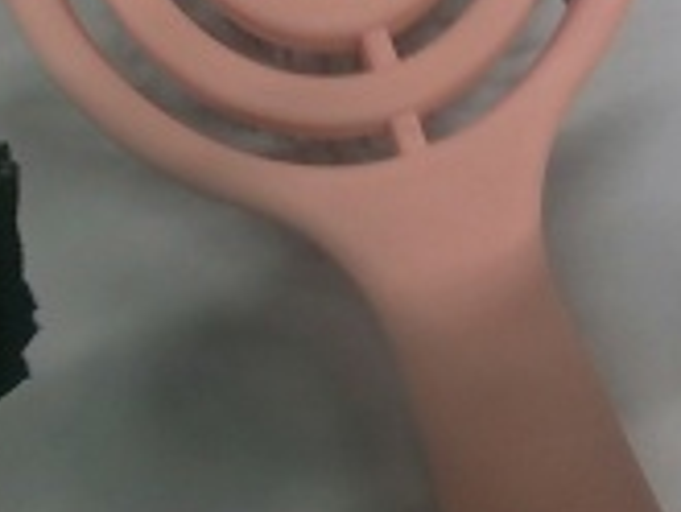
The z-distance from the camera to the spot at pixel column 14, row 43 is 4.9 inches.
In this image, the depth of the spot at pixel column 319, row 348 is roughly 4.9 inches.
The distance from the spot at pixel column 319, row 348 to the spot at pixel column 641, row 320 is 1.7 inches.
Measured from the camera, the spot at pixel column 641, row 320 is 4.9 inches away.
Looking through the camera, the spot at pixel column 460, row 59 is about 3.8 inches away.
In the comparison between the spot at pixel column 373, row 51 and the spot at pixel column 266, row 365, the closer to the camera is the spot at pixel column 373, row 51.
